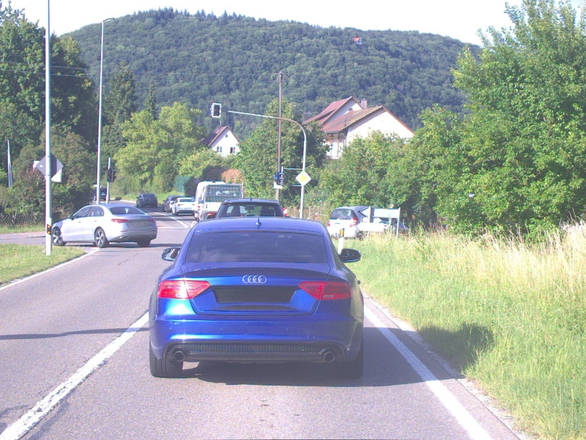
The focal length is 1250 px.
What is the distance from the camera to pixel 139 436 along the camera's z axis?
26.8 feet

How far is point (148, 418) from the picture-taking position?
9.03m

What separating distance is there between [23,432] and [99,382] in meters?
2.16

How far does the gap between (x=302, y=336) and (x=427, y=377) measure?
6.07ft

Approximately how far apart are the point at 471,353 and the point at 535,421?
3793 millimetres

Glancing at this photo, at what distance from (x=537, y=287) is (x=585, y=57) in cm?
1300

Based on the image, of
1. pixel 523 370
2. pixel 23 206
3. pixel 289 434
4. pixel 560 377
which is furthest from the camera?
pixel 23 206

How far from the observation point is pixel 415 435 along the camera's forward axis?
8235 mm

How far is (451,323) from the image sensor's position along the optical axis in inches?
594

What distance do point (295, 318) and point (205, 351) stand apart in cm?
73

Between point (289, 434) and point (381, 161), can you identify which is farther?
point (381, 161)

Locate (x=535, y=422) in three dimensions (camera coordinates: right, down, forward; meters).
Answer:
(1.63, 1.36, 8.45)

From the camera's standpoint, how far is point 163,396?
32.2 feet

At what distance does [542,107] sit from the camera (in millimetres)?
30016

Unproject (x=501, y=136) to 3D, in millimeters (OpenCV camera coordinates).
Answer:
(4897, -1946, 29418)

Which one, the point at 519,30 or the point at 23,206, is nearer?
the point at 519,30

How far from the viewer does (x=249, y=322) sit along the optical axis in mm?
9692

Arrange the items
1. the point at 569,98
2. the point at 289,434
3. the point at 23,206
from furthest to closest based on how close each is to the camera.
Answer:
1. the point at 23,206
2. the point at 569,98
3. the point at 289,434

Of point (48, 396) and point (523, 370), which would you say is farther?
point (523, 370)

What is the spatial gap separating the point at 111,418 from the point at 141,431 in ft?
1.83

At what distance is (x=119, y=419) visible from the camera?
884 centimetres

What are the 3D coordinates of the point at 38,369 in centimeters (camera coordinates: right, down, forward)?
(-229, 133, 1130)

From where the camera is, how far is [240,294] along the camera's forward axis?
976cm
